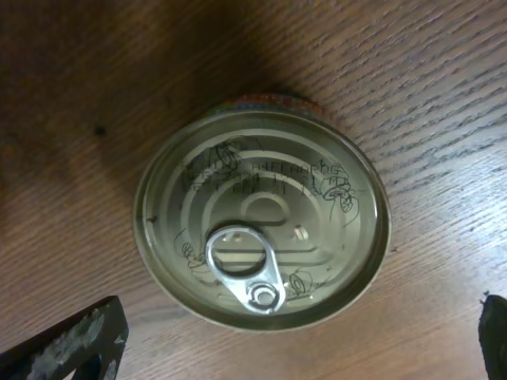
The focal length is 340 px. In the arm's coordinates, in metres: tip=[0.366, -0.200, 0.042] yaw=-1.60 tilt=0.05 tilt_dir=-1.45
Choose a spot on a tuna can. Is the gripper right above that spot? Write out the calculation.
Tuna can: at (262, 217)
Spot straight below the gripper: (302, 272)
Offset right in the picture ≈ -0.012 m
Offset up in the picture ≈ 0.020 m
Picture right, in the arm's axes = (cos(yaw), sin(yaw)) = (cos(-1.60), sin(-1.60)) = (-0.029, -1.000)
Picture up, in the arm's axes = (-sin(yaw), cos(yaw)) = (1.000, -0.029)
Move = offset right × picture right + offset up × picture up = -0.012 × (-0.029, -1.000) + 0.020 × (1.000, -0.029) = (0.020, 0.011) m
Goal = tip + move = (0.366, -0.200) + (0.020, 0.011) = (0.386, -0.189) m
Distance to move = √(0.020² + 0.011²) = 0.023 m
Lined up (within 0.02 m)? 0.023 ≥ 0.02, so no
